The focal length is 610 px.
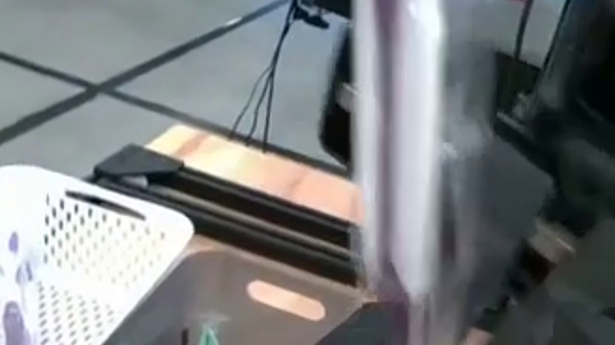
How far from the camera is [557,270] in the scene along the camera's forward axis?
0.491 ft

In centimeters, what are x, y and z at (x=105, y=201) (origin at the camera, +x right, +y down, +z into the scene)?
(-14.2, 2.2, 46.8)

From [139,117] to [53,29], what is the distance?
897 mm

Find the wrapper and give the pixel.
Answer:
(405, 154)

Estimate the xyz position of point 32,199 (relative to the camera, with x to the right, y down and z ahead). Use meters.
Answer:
(-0.191, 0.021, 0.468)

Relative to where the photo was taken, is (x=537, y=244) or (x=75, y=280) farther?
(x=75, y=280)

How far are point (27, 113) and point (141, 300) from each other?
2.234 metres

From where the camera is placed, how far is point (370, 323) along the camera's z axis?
0.092m

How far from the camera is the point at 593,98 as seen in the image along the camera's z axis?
168 mm

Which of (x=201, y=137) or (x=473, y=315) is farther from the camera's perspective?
(x=201, y=137)

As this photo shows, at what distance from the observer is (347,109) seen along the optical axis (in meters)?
0.215

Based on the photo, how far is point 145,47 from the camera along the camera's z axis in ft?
10.320

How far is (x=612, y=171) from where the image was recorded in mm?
164

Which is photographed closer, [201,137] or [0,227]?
[0,227]

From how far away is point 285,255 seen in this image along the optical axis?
0.557m

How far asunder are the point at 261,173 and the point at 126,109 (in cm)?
201.6

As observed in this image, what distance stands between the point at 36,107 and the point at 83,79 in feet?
1.059

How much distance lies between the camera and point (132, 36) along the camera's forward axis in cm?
325.3
